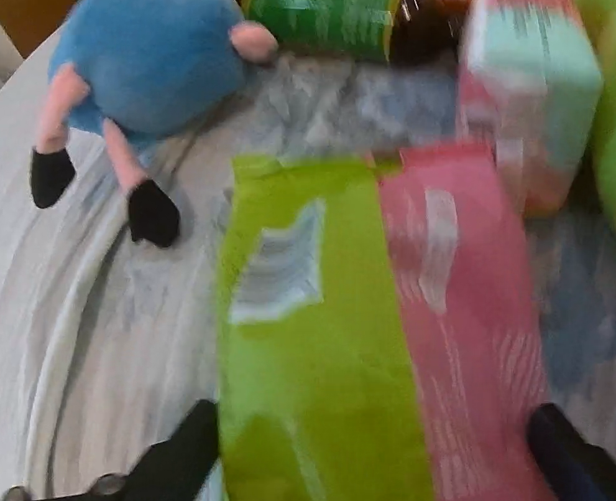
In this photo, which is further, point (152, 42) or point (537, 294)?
point (152, 42)

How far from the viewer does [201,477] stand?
8.4 cm

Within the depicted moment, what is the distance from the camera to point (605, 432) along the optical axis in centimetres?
9.4

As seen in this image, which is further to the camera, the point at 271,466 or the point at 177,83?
the point at 177,83

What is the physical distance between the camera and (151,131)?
0.194m

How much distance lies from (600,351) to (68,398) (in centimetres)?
22.9

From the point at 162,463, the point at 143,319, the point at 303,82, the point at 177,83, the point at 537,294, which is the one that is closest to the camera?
the point at 162,463

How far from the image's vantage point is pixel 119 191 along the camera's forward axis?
0.193 m

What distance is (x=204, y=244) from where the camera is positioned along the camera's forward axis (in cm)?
16.2

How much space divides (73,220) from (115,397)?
111 mm

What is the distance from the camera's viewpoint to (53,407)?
142 mm

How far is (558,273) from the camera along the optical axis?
12.6 cm

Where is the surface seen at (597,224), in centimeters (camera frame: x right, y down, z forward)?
(12.4, -1.5, 13.1)

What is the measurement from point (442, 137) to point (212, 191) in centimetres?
10.9

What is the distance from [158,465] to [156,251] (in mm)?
108

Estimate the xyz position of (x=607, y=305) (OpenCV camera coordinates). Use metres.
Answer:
(0.117, 0.019, 0.116)

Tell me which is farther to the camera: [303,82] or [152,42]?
[303,82]

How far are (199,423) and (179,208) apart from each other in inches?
4.26

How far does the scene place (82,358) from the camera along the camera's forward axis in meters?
0.151

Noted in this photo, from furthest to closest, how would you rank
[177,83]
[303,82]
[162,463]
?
[303,82]
[177,83]
[162,463]

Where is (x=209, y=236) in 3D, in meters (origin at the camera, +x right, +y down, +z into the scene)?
(-0.043, -0.007, 0.164)

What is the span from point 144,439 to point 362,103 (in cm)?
18.4

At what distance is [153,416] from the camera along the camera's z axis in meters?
0.132
